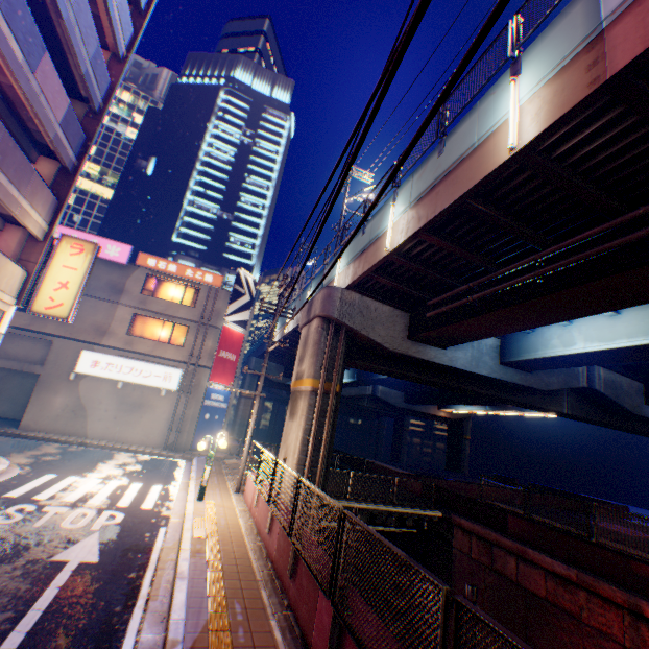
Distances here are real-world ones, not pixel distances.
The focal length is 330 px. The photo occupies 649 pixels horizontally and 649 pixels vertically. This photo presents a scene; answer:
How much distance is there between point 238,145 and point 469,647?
6856 centimetres

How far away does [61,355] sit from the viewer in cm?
2092

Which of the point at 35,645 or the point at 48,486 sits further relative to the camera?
the point at 48,486

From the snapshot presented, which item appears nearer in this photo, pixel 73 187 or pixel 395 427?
pixel 73 187

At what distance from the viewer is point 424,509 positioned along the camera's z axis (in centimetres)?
1702

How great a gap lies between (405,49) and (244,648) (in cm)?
720

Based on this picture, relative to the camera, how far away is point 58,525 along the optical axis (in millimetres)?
8358

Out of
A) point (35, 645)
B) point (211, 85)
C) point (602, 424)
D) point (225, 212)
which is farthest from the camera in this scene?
point (211, 85)

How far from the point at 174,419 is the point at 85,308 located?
31.0ft

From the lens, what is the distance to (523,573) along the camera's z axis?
12.8 metres

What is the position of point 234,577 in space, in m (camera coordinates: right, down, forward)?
(-1.90, 5.32, 6.95)

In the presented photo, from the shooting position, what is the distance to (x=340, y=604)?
4.30 meters

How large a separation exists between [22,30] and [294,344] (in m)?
22.2

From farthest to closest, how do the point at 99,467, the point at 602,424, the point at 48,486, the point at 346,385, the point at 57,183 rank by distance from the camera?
1. the point at 346,385
2. the point at 602,424
3. the point at 99,467
4. the point at 57,183
5. the point at 48,486

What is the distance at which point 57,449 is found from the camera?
16891 millimetres

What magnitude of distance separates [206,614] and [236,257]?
176ft

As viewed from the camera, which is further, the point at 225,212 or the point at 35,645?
the point at 225,212

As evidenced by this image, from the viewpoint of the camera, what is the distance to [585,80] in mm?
5737

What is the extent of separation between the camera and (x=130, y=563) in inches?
282

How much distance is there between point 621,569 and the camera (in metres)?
10.3

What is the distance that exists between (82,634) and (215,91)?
243 ft

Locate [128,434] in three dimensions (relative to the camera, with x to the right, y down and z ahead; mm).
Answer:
(-12561, 7066, 21255)

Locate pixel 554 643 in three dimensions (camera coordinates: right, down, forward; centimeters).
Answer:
(779, 1079, 1128)
